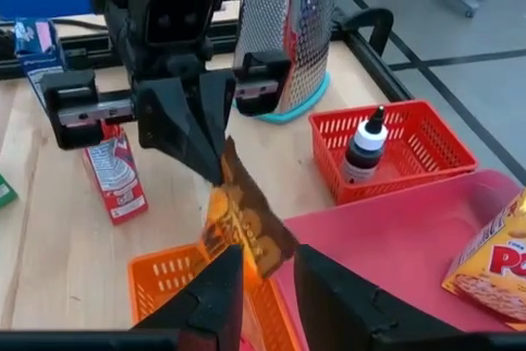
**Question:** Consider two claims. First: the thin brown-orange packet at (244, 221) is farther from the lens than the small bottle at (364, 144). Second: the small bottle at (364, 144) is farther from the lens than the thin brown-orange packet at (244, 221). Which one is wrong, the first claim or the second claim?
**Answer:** The first claim

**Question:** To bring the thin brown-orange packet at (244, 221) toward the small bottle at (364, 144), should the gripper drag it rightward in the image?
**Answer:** Yes

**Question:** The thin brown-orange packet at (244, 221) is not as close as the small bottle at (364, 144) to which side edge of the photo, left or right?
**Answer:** Right

